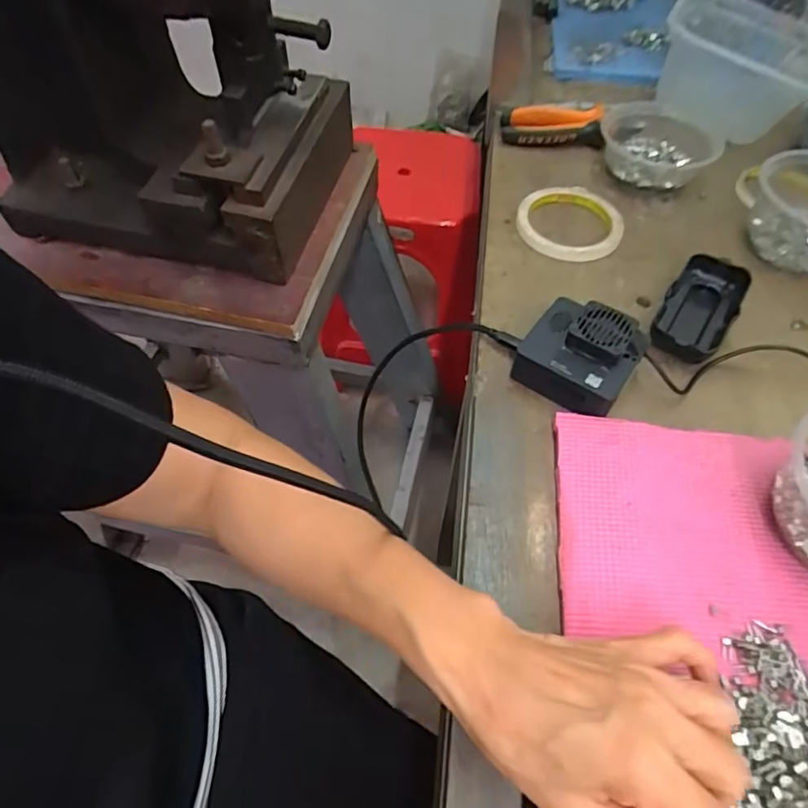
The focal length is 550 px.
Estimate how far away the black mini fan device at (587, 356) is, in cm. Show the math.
Edges: (533, 327), (628, 379)
True size ~ 8.0 cm
Size in pixels = sqrt((628 - 533)**2 + (379 - 327)**2) = 108 px
Distance from the camera = focal length * true size / size in pixels = 550 * 8.0 / 108 = 40.7 cm
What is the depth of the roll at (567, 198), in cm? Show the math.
Edges: (515, 224), (624, 224)
True size ~ 10.4 cm
Size in pixels = 624 - 515 = 109 px
Distance from the camera = focal length * true size / size in pixels = 550 * 10.4 / 109 = 52.5 cm
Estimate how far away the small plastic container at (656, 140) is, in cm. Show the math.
Edges: (605, 145), (725, 145)
True size ~ 12.5 cm
Size in pixels = 725 - 605 = 120 px
Distance from the camera = focal length * true size / size in pixels = 550 * 12.5 / 120 = 57.3 cm
